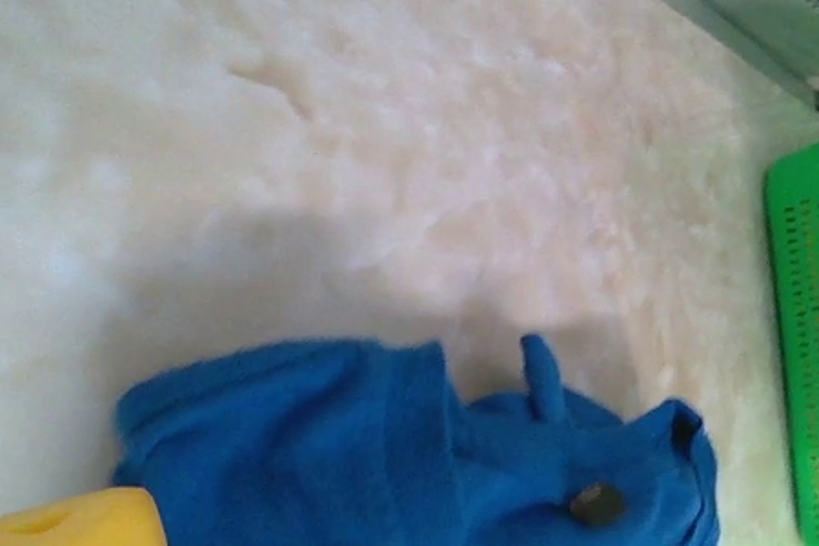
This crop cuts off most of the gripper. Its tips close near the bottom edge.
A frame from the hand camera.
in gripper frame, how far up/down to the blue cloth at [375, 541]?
You'd move 5.2 cm down.

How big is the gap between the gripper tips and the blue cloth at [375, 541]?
7.7 cm away.

